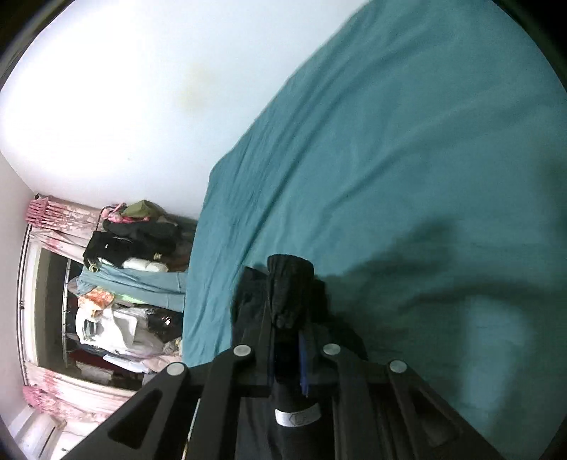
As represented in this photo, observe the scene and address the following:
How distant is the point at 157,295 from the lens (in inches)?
56.99

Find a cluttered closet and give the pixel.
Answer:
[117,301]

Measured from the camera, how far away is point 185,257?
65.82 inches
